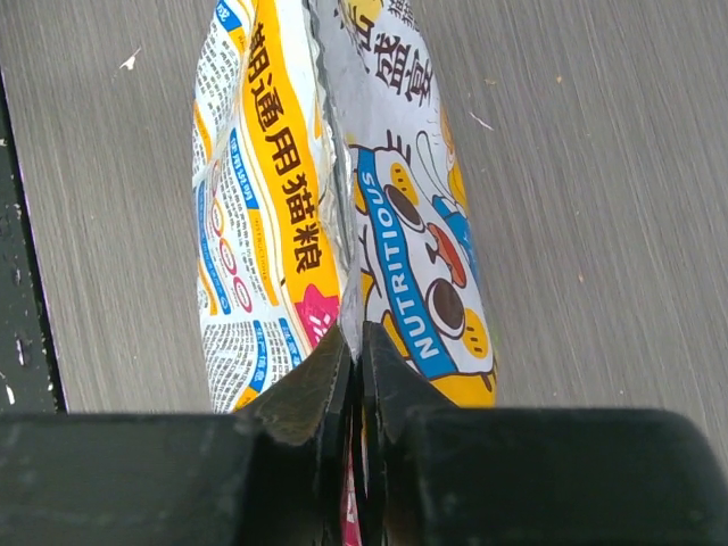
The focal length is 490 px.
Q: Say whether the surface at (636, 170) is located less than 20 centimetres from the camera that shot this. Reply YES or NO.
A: NO
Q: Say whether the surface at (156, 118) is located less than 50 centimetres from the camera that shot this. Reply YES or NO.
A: YES
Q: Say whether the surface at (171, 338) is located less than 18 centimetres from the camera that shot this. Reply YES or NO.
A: NO
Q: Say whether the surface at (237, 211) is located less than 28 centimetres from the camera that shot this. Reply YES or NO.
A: YES
